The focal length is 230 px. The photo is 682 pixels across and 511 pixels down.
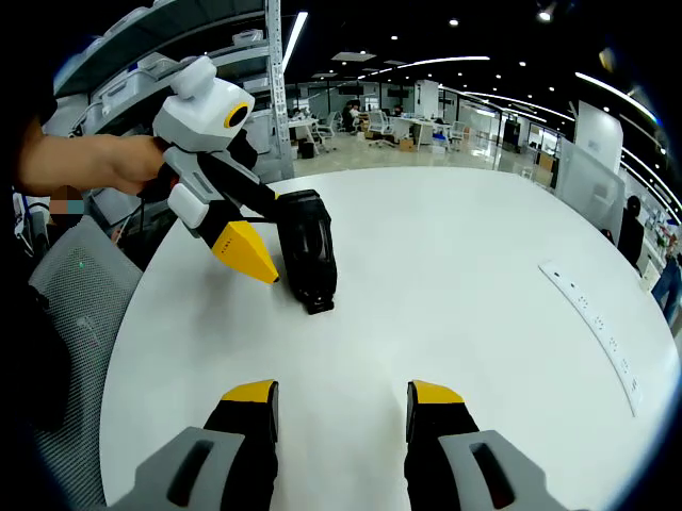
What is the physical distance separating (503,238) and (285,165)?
3.087ft

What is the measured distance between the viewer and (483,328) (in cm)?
17.4

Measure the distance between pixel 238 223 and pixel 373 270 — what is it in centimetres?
15.2

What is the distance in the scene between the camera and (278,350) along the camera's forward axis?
0.173 meters

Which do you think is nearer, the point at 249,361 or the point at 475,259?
the point at 249,361

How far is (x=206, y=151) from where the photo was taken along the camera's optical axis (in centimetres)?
15.4

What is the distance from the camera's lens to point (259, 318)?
0.658 feet

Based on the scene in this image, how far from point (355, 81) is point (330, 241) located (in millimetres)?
6673

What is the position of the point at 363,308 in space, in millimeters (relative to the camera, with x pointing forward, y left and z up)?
(206, -18, -33)

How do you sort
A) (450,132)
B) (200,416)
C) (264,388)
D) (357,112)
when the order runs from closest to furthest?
(264,388) → (200,416) → (450,132) → (357,112)

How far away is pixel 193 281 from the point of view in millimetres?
247

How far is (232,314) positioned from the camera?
0.205 metres

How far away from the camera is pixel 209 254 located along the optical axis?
290 millimetres

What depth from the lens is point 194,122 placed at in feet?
0.367

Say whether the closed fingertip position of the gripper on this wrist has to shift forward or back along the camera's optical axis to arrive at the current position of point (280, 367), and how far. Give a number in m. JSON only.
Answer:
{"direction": "forward", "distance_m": 0.036}

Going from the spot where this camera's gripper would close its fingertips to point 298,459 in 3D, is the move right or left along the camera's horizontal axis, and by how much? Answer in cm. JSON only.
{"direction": "left", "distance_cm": 3.3}

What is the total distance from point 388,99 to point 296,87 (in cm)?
253.2

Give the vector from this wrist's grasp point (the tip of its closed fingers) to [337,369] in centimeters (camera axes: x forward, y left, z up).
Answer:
(3.4, 0.9, -1.2)

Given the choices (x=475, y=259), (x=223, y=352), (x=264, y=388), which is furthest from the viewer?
(x=475, y=259)

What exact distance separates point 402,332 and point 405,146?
4640 millimetres

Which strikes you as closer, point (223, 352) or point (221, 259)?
point (221, 259)

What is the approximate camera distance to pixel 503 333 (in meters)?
0.166

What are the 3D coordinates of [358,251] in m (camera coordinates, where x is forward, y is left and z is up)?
(0.272, -0.018, 0.025)

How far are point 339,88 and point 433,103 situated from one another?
8.346ft

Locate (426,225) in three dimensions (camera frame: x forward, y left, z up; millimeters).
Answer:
(316, -124, 70)

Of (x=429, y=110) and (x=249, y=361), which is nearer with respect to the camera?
(x=249, y=361)

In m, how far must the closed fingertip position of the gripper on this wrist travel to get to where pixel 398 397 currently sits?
0.046
